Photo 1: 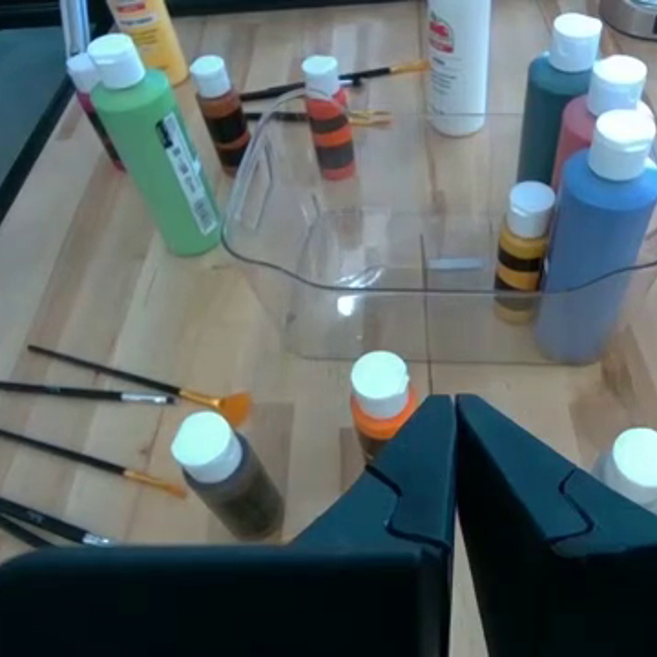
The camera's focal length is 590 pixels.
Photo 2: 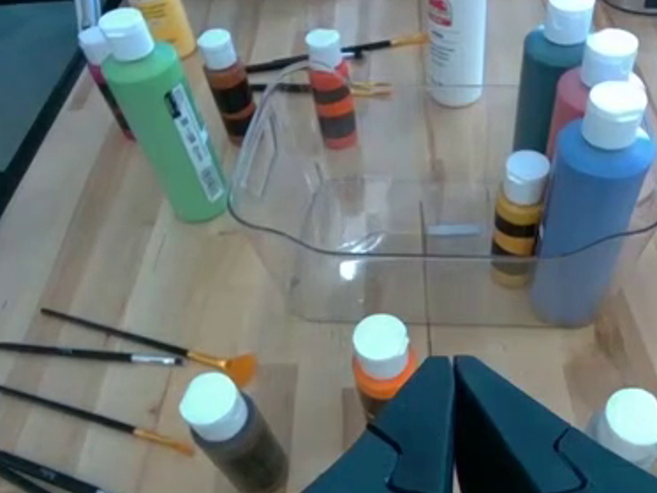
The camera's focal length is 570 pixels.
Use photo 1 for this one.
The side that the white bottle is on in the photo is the right.
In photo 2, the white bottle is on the right.
